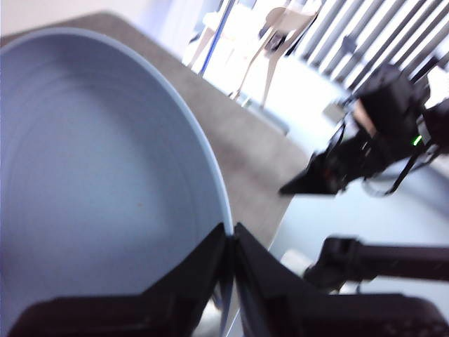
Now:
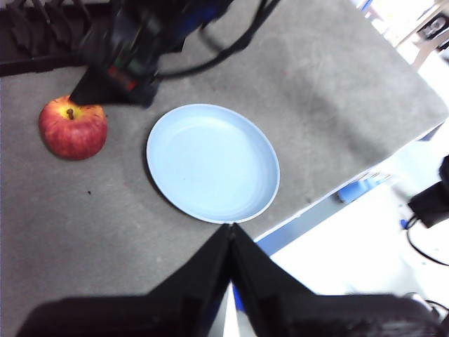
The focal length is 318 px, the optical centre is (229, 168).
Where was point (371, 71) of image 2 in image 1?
[235, 150]
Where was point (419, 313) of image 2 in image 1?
on the gripper
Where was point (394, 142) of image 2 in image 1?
[274, 222]
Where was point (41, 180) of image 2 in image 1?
out of view
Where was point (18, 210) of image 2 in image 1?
out of view
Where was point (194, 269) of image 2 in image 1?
on the gripper
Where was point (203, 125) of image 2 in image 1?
hidden
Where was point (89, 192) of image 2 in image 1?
out of view
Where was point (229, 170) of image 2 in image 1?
out of view
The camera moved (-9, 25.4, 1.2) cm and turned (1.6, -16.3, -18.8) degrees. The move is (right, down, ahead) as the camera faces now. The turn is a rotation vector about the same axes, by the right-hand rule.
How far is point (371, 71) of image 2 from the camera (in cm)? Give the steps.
Same point in image 1: (235, 150)
Lens distortion: small
With the camera's turn undone = (235, 150) rotated by (-1.6, 16.3, 18.8) degrees = (331, 176)
Parallax in y = 176 − 71 = 105 px
Pixels from centre = 176 − 168 = 8 px
Depth = (focal length × move down − pixels from centre × move ahead) ÷ parallax = (318 × 25.4 − 8 × 1.2) ÷ 105 = (8077.2 − 9.6) ÷ 105 = 8067.6 ÷ 105 = 76.8 cm
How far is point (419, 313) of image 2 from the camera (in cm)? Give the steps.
Same point in image 1: it moves with the camera, so can't triangulate
Estimated depth ≈ 5.3 cm
